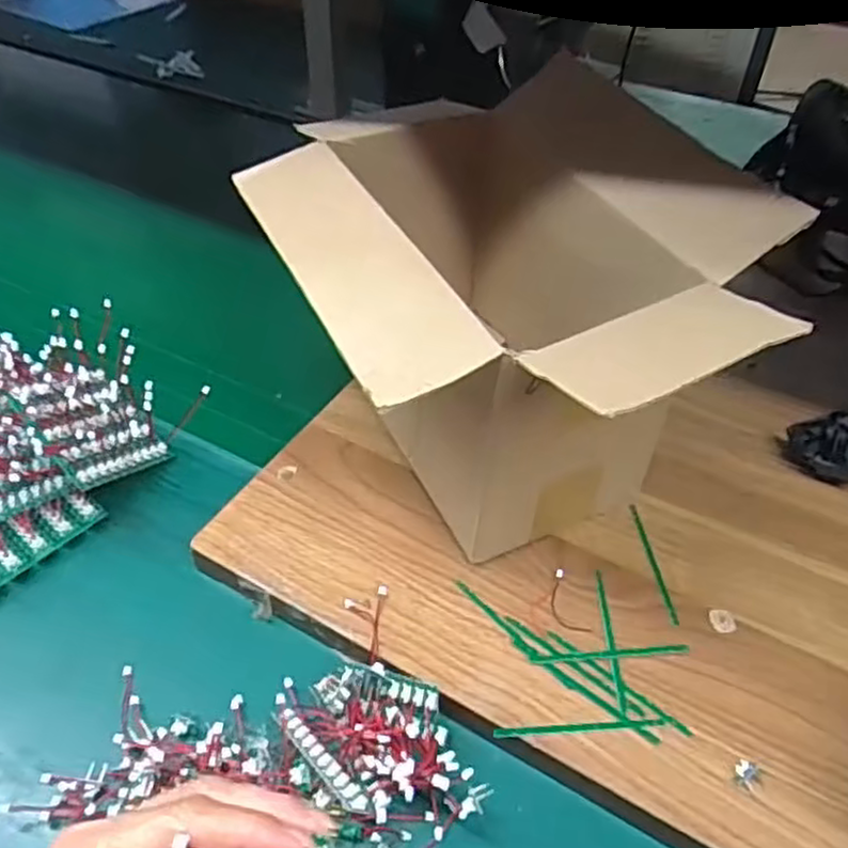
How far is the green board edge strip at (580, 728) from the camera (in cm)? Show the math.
Endpoints: (497, 728), (660, 729)
Actual size ≈ 8.5 cm
Size in pixels = √((660 - 497)² + (729 - 728)²) = 163 px
Focal length ≈ 750 px
Depth = focal length × actual size / size in pixels = 750 × 8.5 / 163 = 39.1 cm
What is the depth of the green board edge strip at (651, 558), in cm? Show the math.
Endpoints: (631, 505), (677, 626)
Actual size ≈ 7.9 cm
Size in pixels = √((677 - 631)² + (626 - 505)²) = 129 px
Depth = focal length × actual size / size in pixels = 750 × 7.9 / 129 = 45.9 cm
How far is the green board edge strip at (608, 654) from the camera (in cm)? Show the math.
Endpoints: (529, 660), (688, 649)
Actual size ≈ 8.8 cm
Size in pixels = √((688 - 529)² + (660 - 649)²) = 159 px
Depth = focal length × actual size / size in pixels = 750 × 8.8 / 159 = 41.5 cm
